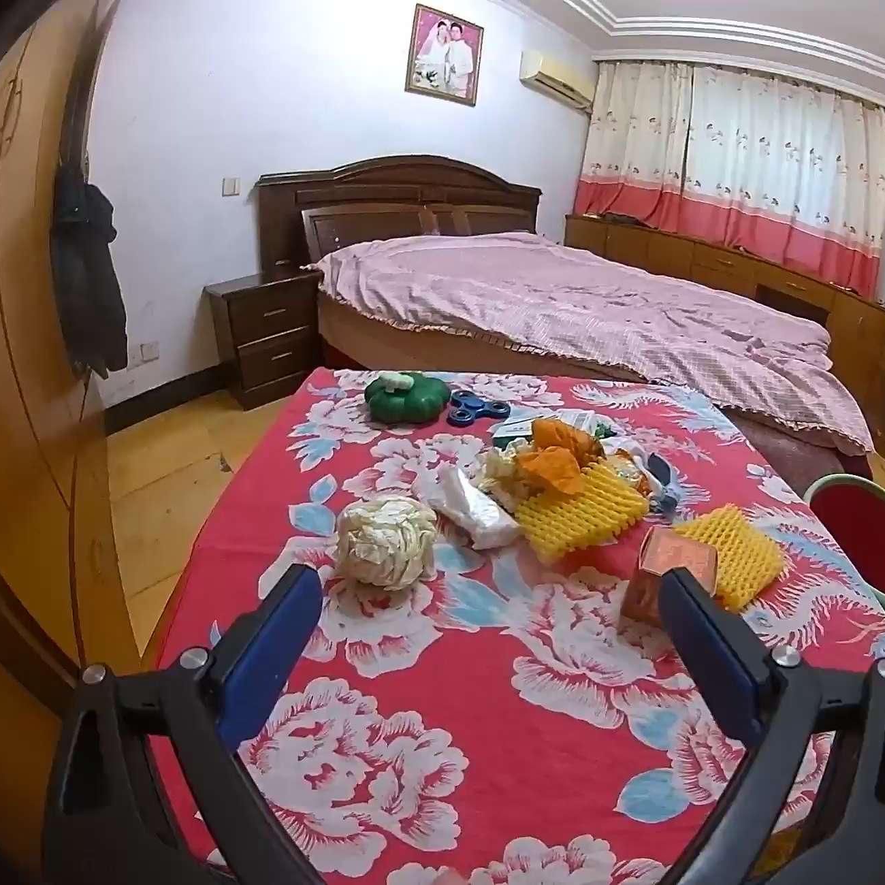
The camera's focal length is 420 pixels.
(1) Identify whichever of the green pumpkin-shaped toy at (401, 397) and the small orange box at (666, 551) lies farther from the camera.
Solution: green pumpkin-shaped toy
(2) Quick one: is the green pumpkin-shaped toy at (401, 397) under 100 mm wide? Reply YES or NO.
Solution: YES
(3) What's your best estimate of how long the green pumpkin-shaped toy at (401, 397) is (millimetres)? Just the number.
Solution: 92
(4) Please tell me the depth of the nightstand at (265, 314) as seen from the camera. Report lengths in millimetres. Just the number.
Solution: 1417
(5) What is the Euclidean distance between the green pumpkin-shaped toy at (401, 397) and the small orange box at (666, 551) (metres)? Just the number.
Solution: 0.300
